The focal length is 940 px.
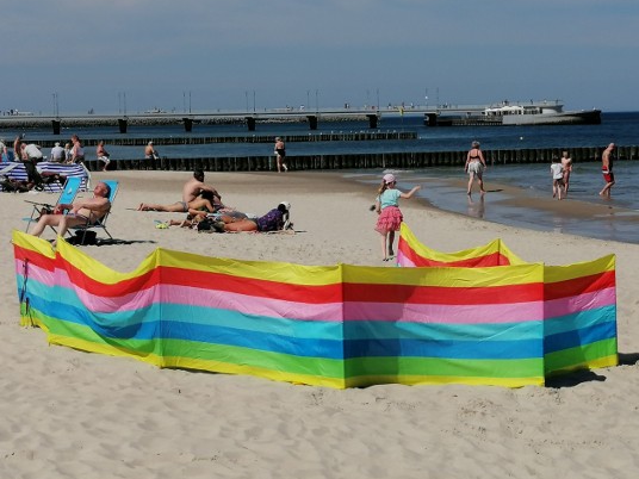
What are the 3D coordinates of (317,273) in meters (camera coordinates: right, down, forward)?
(-0.01, 0.26, 7.30)

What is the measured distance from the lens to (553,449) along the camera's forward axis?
6.35 meters

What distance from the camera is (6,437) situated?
595cm

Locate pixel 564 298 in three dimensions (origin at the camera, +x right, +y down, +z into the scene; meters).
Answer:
(2.03, 0.49, 7.75)

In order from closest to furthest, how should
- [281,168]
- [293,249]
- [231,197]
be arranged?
[293,249] → [231,197] → [281,168]

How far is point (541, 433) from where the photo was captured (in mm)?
6657

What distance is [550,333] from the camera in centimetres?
767

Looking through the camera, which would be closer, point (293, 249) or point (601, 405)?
point (601, 405)

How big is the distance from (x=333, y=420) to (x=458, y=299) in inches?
62.3

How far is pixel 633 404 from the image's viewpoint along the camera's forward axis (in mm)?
7326

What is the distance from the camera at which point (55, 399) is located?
22.3 feet

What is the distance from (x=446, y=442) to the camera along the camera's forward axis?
6336 millimetres

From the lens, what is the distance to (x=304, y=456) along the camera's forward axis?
593 centimetres

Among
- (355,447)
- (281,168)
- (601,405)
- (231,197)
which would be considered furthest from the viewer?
(281,168)

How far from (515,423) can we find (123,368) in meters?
3.13

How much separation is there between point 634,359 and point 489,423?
2.48 meters

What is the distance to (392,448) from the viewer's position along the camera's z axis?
6.16m

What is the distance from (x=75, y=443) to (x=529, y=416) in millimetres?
3261

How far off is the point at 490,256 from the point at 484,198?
739 inches

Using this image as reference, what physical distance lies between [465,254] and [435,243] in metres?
6.66

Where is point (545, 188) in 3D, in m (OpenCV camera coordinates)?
(7.89, -1.77, 32.59)

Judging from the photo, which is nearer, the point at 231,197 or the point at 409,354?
the point at 409,354
